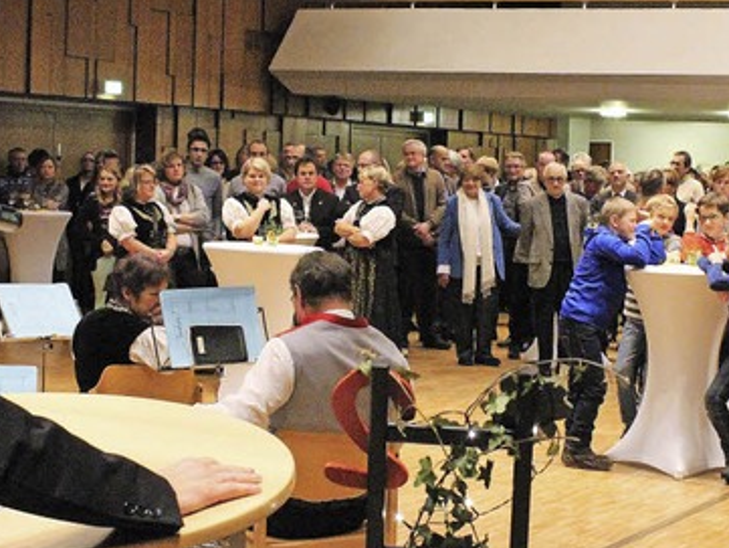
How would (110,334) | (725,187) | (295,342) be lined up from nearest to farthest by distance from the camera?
(295,342), (110,334), (725,187)

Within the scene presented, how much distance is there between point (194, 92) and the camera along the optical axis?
15.5 metres

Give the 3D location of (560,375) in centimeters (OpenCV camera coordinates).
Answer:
(37, 19, 302)

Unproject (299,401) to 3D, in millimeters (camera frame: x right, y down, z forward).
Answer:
(-165, 326, 4064)

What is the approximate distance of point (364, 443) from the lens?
138 inches

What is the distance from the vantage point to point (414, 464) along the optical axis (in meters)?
7.19

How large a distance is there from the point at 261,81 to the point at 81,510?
15.1 m

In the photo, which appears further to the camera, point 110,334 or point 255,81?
point 255,81

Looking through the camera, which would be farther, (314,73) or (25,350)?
(314,73)

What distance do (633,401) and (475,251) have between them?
318 cm

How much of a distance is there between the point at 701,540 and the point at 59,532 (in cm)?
471

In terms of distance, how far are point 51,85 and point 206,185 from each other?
2.98 meters

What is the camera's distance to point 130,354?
209 inches

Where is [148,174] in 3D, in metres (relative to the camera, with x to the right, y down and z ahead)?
(-1.29, -0.59, 9.48)

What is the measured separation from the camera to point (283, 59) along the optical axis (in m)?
16.4

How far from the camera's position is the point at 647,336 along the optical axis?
24.0ft

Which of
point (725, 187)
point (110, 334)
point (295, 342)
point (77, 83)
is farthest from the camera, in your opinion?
point (77, 83)

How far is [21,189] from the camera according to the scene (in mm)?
12333

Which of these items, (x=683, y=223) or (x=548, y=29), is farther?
(x=548, y=29)

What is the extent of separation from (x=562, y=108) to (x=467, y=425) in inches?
612

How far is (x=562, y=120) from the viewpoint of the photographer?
22369 mm

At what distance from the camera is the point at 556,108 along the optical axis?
18298 millimetres

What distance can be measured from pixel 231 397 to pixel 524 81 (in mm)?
12141
